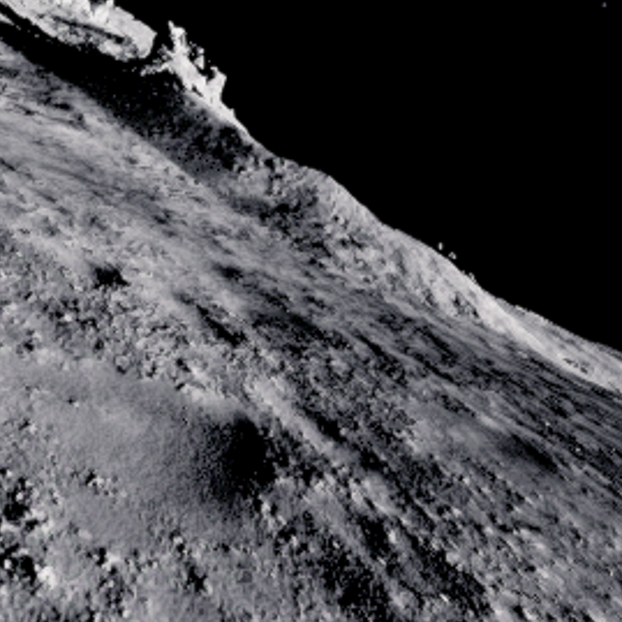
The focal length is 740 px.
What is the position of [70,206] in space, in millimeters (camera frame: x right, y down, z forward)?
(-2616, -1131, 7679)

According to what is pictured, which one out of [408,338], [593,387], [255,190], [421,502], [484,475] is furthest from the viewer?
[255,190]

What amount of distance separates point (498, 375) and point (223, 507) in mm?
9400

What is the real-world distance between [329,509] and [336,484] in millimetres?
409

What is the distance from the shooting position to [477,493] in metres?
5.39

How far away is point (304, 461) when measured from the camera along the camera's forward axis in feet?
14.2

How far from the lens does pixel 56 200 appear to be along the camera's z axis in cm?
765

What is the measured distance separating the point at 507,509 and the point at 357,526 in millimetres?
1804

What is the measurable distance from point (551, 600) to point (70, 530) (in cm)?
260

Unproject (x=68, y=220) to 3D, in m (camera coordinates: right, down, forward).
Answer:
(-2.37, -0.88, 6.92)

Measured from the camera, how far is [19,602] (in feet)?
7.32

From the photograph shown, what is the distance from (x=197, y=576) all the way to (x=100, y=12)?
6010cm

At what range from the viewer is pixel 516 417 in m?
9.04

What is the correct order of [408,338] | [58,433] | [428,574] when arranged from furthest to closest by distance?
1. [408,338]
2. [428,574]
3. [58,433]

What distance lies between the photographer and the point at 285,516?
355 cm

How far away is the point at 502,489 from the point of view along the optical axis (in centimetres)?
577

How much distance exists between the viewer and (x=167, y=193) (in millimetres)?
17185

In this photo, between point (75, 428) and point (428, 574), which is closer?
point (75, 428)

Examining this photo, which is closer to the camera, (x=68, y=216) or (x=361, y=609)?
(x=361, y=609)

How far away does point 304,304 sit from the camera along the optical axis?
9.83 meters

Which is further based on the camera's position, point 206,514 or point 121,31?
point 121,31

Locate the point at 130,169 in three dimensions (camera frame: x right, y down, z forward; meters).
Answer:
(-4.58, -3.59, 17.98)

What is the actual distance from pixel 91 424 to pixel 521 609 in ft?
7.32
